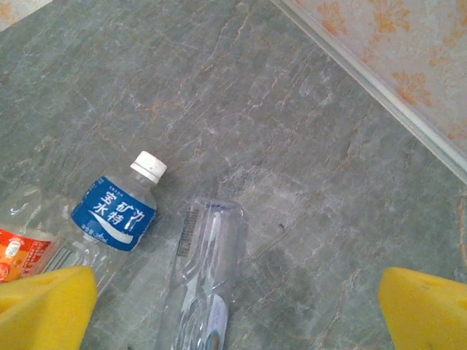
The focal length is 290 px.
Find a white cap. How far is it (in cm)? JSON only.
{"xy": [147, 164], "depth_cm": 27.4}
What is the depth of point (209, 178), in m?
0.31
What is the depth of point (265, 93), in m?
0.33
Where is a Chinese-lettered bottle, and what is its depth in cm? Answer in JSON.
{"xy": [112, 216], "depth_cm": 24.7}
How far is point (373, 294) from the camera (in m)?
0.26
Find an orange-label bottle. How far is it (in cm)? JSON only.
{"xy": [22, 251], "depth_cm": 25.6}
